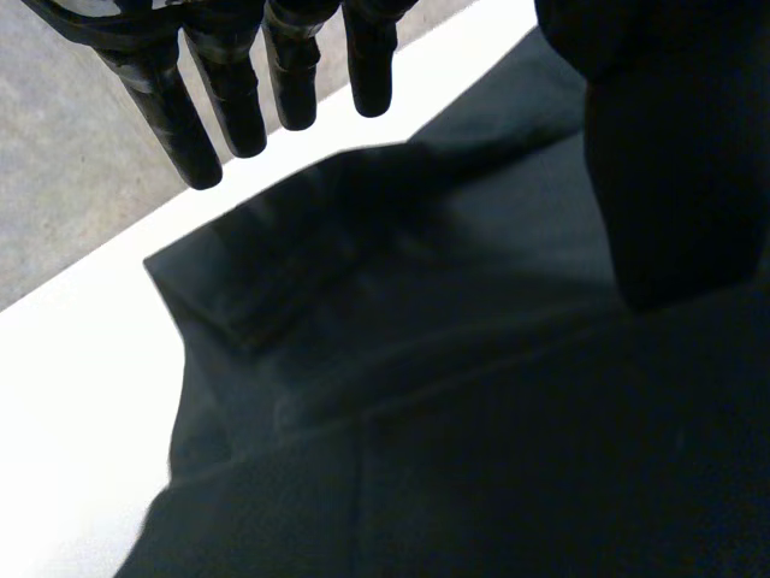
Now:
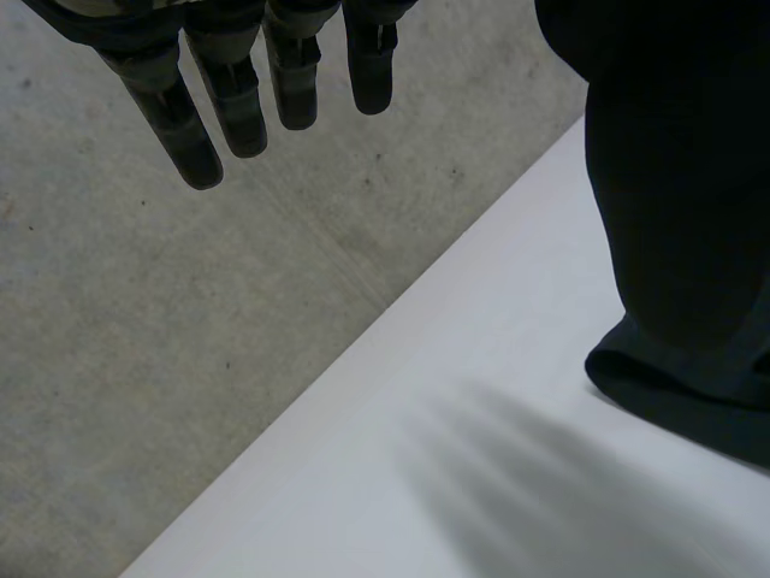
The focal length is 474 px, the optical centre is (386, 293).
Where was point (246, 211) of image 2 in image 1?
out of view
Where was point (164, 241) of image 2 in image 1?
out of view
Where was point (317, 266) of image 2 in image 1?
[101, 115]
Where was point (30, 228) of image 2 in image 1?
out of view
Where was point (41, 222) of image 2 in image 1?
out of view
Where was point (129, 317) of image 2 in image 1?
out of view
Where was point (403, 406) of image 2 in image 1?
[156, 294]
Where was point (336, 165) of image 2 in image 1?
out of view
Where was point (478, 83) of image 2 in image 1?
out of view
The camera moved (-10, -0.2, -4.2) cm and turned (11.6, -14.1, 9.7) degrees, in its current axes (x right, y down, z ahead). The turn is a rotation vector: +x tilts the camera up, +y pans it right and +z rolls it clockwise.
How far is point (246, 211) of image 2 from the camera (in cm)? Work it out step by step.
In image 1: out of view, so can't triangulate
Estimated depth ≈ 61.3 cm
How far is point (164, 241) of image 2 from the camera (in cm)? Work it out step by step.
In image 1: out of view, so can't triangulate
Estimated depth ≈ 58.6 cm
